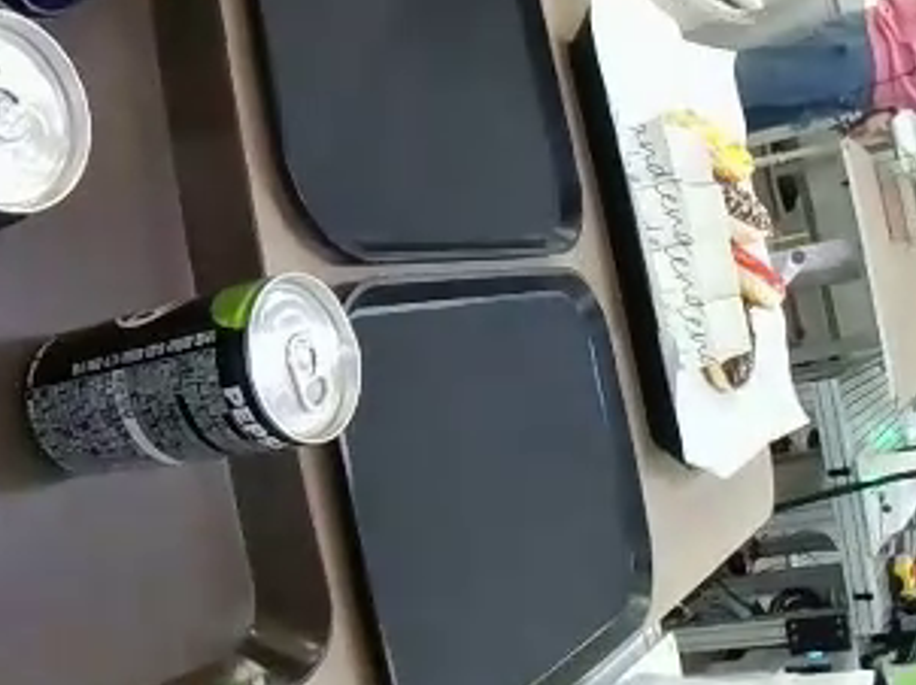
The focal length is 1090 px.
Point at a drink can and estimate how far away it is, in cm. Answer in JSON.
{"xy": [244, 371], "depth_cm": 29.9}
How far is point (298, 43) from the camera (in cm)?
53.0
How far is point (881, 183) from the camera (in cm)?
254.9
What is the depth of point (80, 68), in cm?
39.7
